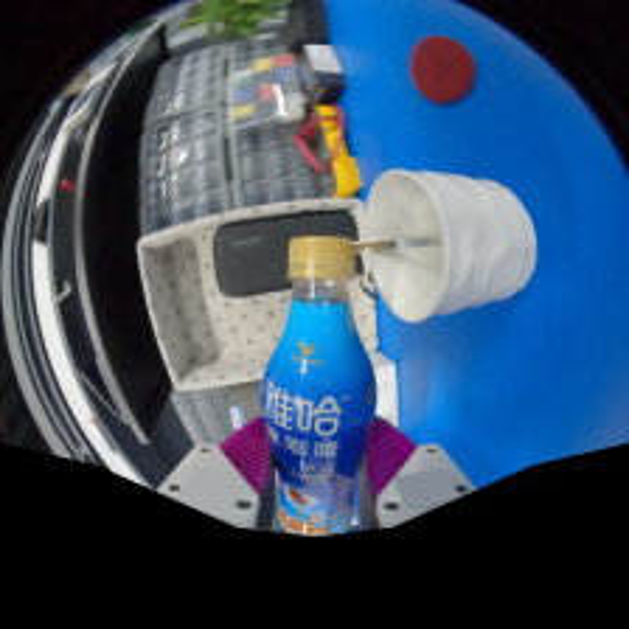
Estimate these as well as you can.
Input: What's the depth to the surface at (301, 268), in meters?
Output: About 0.09 m.
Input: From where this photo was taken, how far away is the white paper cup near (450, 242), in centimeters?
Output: About 8 cm.
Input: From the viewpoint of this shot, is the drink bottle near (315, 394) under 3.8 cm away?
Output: No.
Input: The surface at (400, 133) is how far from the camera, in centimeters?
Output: About 21 cm.
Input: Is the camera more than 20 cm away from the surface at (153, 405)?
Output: Yes.
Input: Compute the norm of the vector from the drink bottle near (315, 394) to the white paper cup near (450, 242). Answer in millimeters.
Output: About 79 mm.
